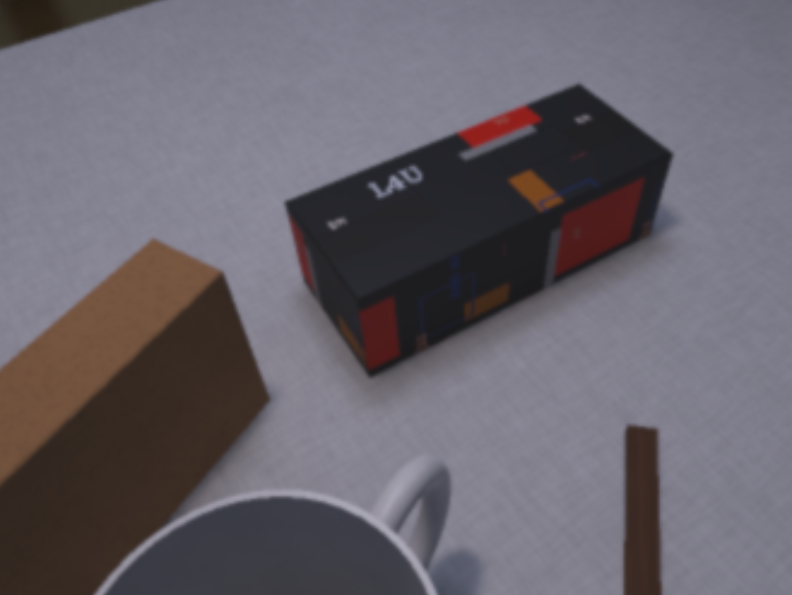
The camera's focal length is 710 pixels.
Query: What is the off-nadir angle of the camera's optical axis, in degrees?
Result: Approx. 41°.
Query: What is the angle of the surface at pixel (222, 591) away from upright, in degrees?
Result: Approx. 2°.
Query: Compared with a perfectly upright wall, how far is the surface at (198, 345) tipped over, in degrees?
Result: Approx. 0°.
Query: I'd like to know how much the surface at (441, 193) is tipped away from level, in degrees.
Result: Approx. 0°.
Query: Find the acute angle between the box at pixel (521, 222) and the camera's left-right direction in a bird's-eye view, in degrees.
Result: Approx. 30°.
